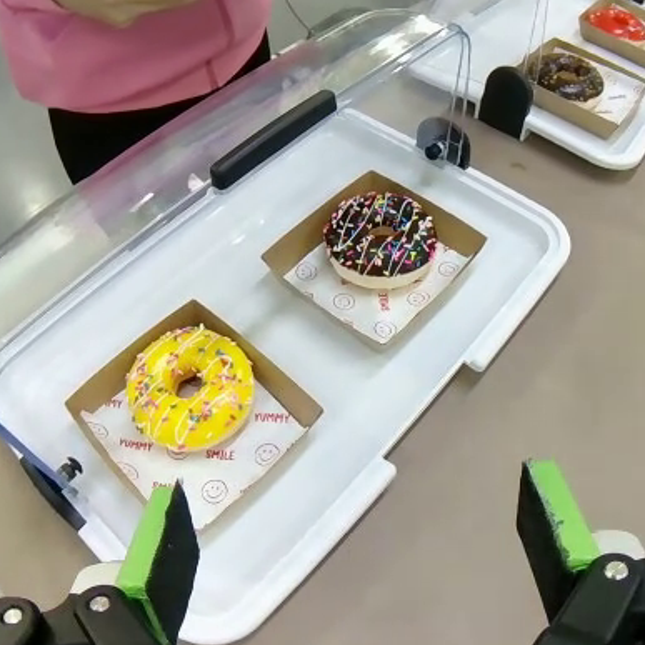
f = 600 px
[request] Toward which side of the frame must the sprinkled donut located at (x=380, y=242) be moved to get to the yellow donut located at (x=195, y=422)? Say left or right.
[reply] left
[request] Is the sprinkled donut located at (x=380, y=242) less than 0.2m in width? Answer yes or no.
[reply] Yes.
[request] Is the yellow donut located at (x=195, y=422) down or up from the sprinkled donut located at (x=380, y=242), going by the image?
[reply] down
